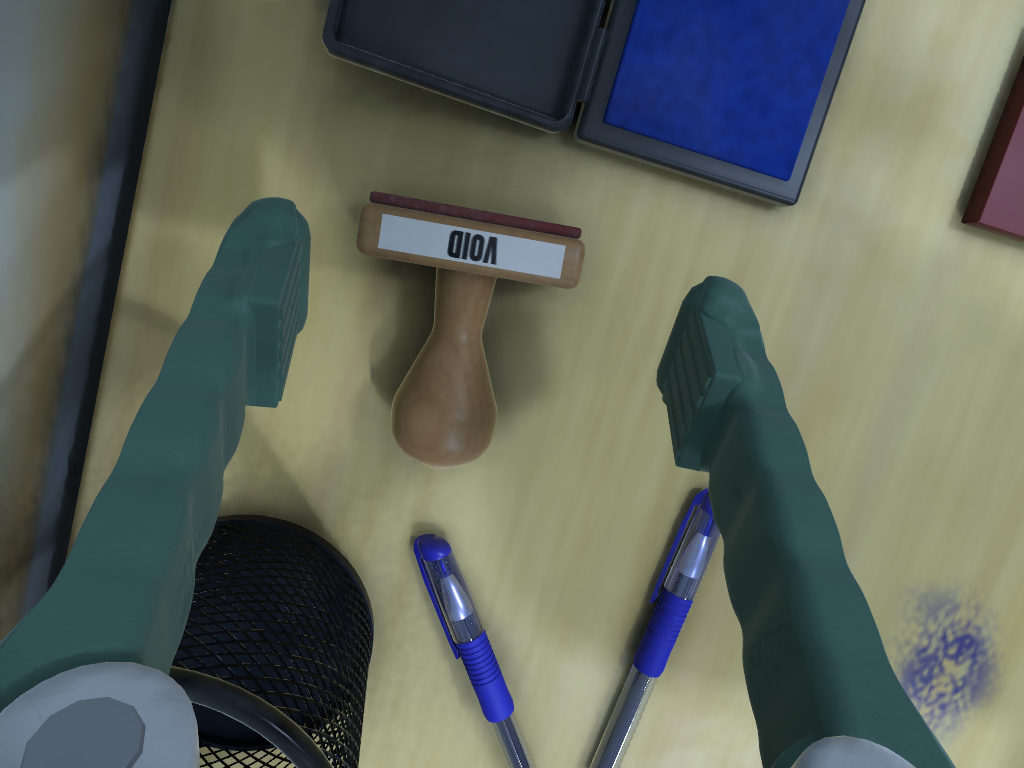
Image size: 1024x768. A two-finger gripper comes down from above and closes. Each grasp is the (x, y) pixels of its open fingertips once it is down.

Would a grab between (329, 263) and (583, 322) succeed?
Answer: Yes

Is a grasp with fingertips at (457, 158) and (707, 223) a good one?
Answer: No

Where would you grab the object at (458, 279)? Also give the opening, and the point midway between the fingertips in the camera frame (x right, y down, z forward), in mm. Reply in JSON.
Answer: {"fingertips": [[359, 345], [599, 315]], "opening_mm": 74, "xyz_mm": [-10, -16, 223]}

